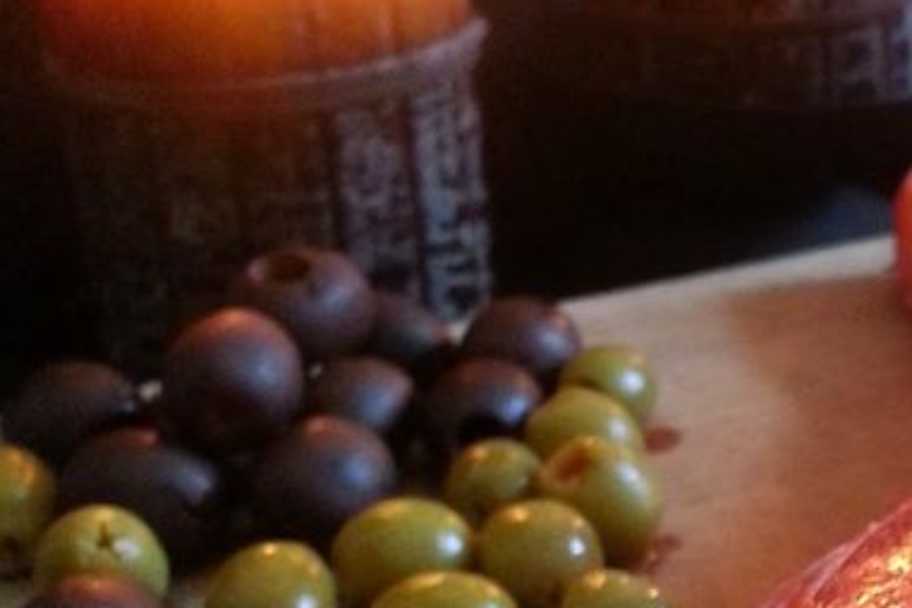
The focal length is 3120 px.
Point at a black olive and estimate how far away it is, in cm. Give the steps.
Position in the image: (230, 381)
Edges: (178, 439), (281, 326)
Size in the image = sqrt((281 - 178)^2 + (439 - 326)^2) = 153 px
Actual size ≈ 2.2 cm
Distance = focal length * actual size / size in the image = 3120 * 2.2 / 153 = 44.9 cm
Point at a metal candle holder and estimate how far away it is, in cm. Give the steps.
Position in the image: (276, 180)
Edges: (80, 209), (482, 156)
Size in the image = sqrt((482 - 80)^2 + (209 - 156)^2) = 405 px
Actual size ≈ 6.6 cm
Distance = focal length * actual size / size in the image = 3120 * 6.6 / 405 = 50.8 cm
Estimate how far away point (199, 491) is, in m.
0.45
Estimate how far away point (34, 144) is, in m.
0.54
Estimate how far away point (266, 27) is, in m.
0.50
